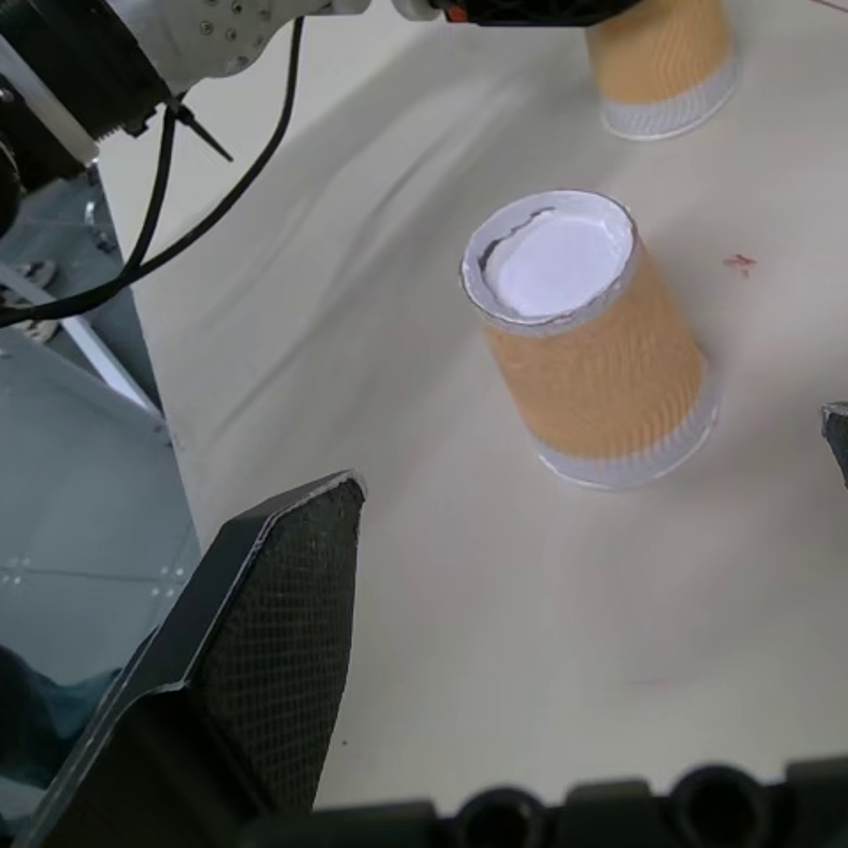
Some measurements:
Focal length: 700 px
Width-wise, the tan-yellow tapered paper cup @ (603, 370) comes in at 56 mm.
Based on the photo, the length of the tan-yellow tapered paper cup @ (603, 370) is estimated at 102 mm.
